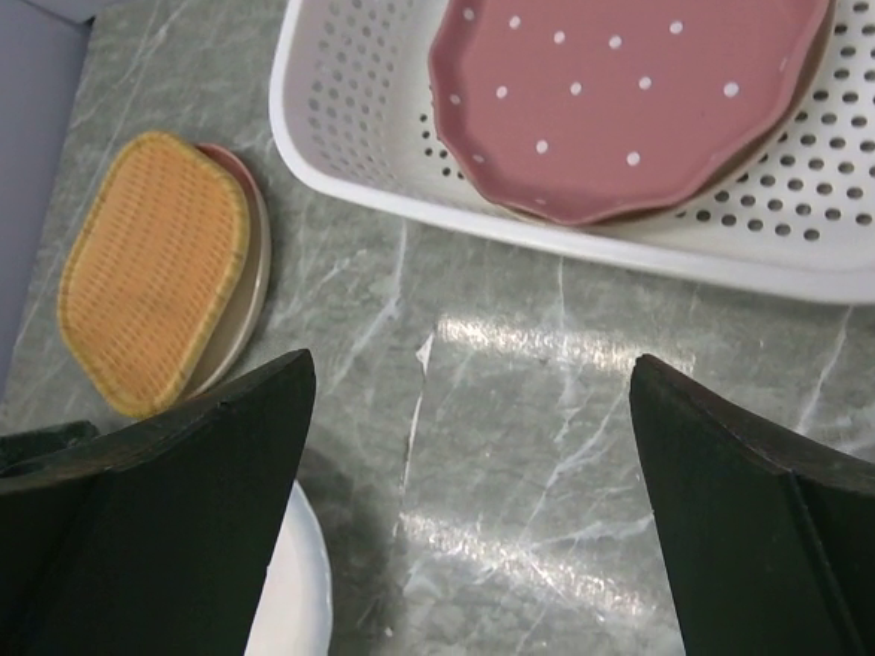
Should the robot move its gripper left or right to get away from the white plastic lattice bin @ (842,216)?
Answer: left
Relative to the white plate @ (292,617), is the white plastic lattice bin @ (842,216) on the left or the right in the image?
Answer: right
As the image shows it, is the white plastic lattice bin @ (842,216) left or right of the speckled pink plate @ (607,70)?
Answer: right
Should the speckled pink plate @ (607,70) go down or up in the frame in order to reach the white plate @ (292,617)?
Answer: down
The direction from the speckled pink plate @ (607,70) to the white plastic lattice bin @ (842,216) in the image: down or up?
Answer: down
